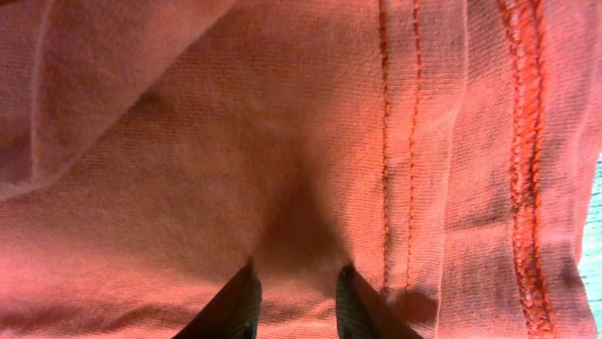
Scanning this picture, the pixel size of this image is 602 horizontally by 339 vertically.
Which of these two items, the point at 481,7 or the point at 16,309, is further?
the point at 16,309

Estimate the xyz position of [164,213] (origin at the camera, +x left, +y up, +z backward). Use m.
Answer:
(0.039, -0.012, -0.089)

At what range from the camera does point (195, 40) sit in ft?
0.240

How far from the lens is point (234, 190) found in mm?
87

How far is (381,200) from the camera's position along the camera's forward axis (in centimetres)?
8.4

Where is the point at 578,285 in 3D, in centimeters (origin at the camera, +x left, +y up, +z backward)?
(-7.5, -3.2, -8.7)

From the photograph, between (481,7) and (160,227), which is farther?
(160,227)

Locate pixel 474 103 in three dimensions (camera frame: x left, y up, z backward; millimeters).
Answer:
(-42, 16, -76)

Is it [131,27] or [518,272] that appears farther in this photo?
[518,272]

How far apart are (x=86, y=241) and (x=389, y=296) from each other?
91 millimetres

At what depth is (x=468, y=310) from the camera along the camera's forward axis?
0.094m

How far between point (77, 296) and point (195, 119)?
0.238 ft

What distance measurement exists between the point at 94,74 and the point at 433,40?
0.254 ft

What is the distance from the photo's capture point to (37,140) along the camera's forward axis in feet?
0.251

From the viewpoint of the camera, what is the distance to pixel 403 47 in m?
0.070

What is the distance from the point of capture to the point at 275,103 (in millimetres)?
77

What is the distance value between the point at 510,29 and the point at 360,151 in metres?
0.042

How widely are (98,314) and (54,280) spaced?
17 millimetres

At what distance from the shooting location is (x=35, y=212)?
0.087 meters

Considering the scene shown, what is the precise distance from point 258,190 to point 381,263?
0.041 m

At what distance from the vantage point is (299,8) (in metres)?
0.070
